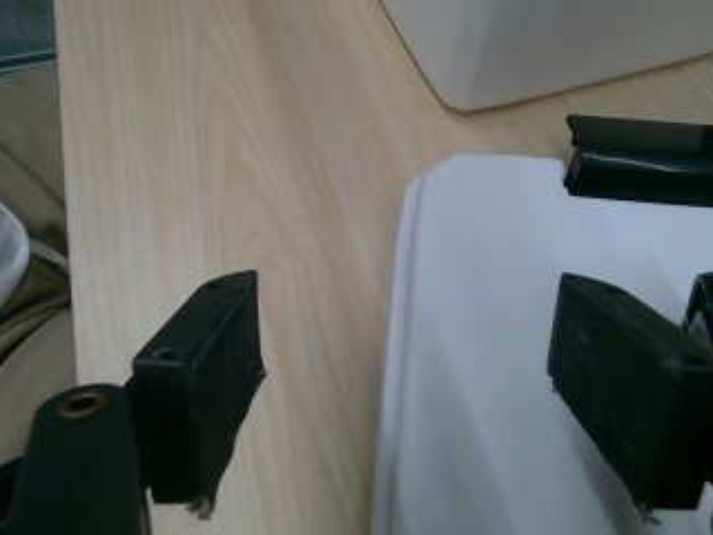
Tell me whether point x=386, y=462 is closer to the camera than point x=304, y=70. Yes
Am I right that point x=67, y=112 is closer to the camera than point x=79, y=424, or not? No
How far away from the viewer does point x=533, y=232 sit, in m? 0.163 m
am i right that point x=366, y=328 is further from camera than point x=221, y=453 Yes
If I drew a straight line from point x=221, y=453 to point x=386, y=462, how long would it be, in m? 0.077 m
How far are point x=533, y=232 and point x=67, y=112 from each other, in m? 0.215 m
